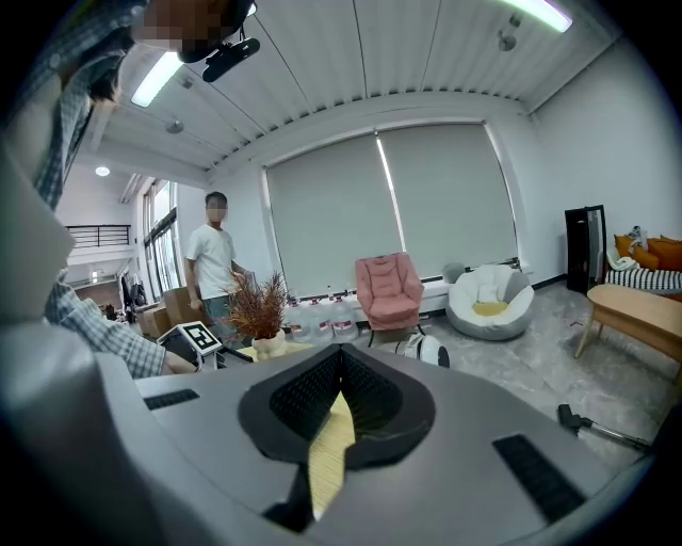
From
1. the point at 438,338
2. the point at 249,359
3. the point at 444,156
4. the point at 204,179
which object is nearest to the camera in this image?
the point at 249,359

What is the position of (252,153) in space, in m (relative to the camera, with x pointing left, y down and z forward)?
(1.366, -1.733, 1.955)

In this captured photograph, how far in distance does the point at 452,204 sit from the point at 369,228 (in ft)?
3.793

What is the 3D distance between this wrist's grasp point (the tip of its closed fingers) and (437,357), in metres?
0.967

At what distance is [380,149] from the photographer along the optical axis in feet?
6.163

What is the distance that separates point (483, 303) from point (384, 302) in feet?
3.453

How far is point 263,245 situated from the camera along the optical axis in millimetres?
2194

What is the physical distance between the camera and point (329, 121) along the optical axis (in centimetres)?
168.0

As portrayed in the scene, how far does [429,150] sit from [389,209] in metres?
1.039

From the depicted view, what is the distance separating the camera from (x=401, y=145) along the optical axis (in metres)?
1.814

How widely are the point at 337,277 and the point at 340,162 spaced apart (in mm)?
1609

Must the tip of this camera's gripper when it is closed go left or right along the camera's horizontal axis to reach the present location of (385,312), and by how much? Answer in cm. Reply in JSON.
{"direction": "right", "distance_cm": 38.8}

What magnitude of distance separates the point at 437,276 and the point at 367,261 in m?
0.962

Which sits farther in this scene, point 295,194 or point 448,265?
point 295,194

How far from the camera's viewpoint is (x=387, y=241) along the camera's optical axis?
2014 millimetres

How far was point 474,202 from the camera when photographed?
5.578 feet

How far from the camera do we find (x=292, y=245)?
2.296 meters

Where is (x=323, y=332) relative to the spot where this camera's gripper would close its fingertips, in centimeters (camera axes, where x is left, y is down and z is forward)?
(22.0, 74.0, 177.0)

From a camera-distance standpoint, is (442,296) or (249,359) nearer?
(249,359)

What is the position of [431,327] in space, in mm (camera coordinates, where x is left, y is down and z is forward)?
(-1004, 686, 1622)

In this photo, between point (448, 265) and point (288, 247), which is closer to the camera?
point (448, 265)

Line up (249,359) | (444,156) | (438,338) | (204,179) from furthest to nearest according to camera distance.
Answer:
(204,179) > (444,156) > (438,338) > (249,359)

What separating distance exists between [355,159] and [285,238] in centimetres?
151.1

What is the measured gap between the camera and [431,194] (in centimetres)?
182.5

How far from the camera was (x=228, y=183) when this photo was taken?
7.273 ft

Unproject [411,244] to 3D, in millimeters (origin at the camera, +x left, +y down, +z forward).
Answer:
(-894, -288, 1960)

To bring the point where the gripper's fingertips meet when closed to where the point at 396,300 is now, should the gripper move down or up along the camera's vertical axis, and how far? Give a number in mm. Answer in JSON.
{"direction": "down", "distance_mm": 271}
